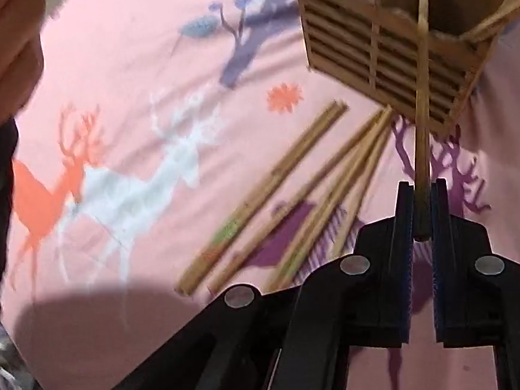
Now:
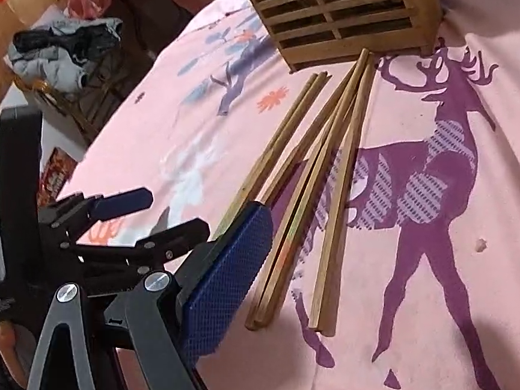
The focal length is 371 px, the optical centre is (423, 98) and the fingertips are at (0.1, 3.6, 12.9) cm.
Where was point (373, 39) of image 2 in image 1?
[402, 105]
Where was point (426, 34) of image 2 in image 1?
[449, 126]
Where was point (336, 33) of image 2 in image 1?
[372, 82]
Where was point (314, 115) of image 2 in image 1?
[325, 155]
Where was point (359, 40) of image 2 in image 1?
[388, 98]
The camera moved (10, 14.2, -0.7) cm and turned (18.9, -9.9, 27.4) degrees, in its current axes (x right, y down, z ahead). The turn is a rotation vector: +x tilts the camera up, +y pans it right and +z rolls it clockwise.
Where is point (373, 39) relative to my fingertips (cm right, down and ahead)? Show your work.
Match in image 1: (402, 105)
Lens distortion: small
With the camera's turn undone = (402, 105) rotated by (-18.9, 9.9, -27.4) degrees = (502, 223)
Parallax in y = 223 − 39 = 184 px
Pixels from centre = 223 − 98 = 125 px
Depth = (focal length × move down − pixels from centre × move ahead) / parallax = (371 × 14.2 − 125 × (-0.7)) / 184 = (5268.2 − (-87.5)) / 184 = 5355.7 / 184 = 29.1 cm
Right of the camera = (x − centre x) × depth / focal length = (373 − 423) × 29.1 / 371 = -3.9 cm
Down from the camera = (y − centre y) × depth / focal length = (39 − 98) × 29.1 / 371 = -4.6 cm
Offset = (right, down, depth) − fingertips = (-3.9, -4.6, 29.1) − (0.1, 3.6, 12.9) = (-4.0, -8.2, 16.2) cm
If I closed now, would that point be between the fingertips? no
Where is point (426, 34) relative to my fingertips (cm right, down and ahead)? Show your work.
Match in image 1: (449, 126)
Lens distortion: small
With the camera's turn undone = (449, 126) rotated by (-18.9, 9.9, -27.4) degrees = (560, 221)
Parallax in y = 221 − 34 = 187 px
Pixels from centre = 221 − 98 = 123 px
Depth = (focal length × move down − pixels from centre × move ahead) / parallax = (371 × 14.2 − 123 × (-0.7)) / 187 = (5268.2 − (-86.1)) / 187 = 5354.3 / 187 = 28.6 cm
Right of the camera ≈ 0.3 cm
Down from the camera ≈ -5.1 cm
Offset = (right, down, depth) − fingertips = (0.3, -5.1, 28.6) − (0.1, 3.6, 12.9) = (0.2, -8.7, 15.7) cm
If I closed now, would that point be between the fingertips? no
